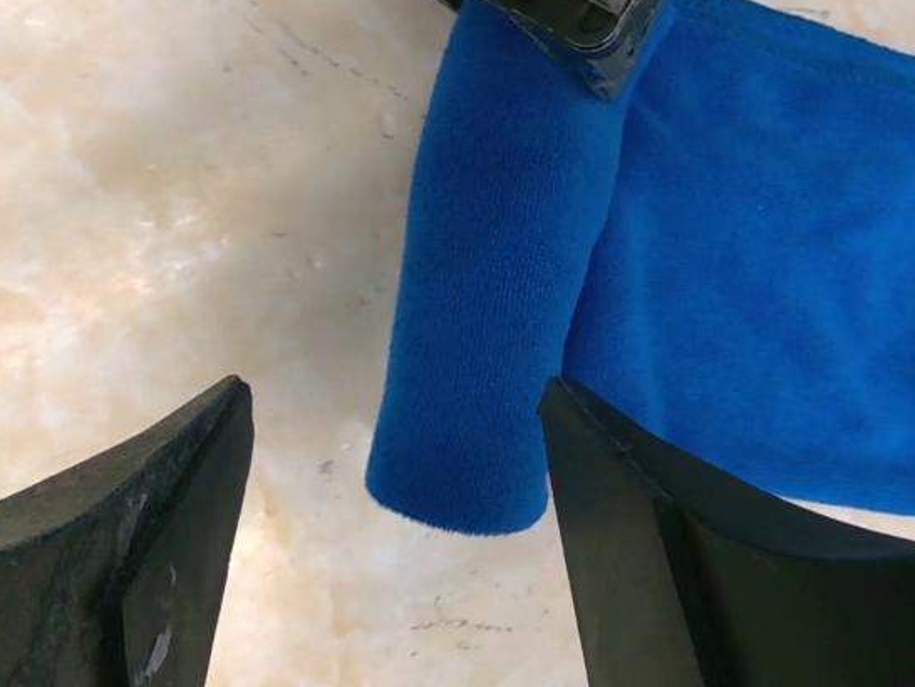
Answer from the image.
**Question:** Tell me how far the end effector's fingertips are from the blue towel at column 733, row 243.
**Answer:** 0.123 m

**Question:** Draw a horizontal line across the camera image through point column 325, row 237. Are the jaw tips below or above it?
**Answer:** below

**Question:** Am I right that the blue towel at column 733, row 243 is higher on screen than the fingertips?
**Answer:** yes

